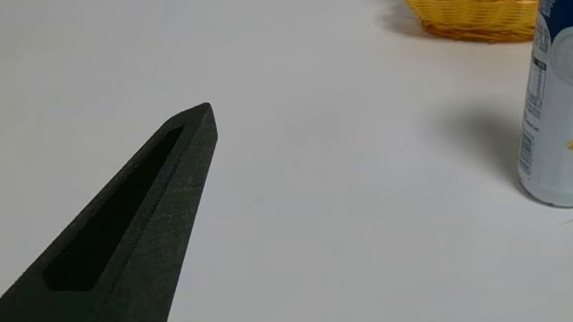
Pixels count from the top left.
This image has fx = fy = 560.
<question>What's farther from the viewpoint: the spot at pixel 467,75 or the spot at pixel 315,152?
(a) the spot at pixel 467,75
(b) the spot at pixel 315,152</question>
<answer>(a)</answer>
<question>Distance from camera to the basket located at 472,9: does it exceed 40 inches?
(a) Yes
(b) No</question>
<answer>(b)</answer>
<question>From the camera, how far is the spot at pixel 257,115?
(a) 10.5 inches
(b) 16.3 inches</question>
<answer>(b)</answer>
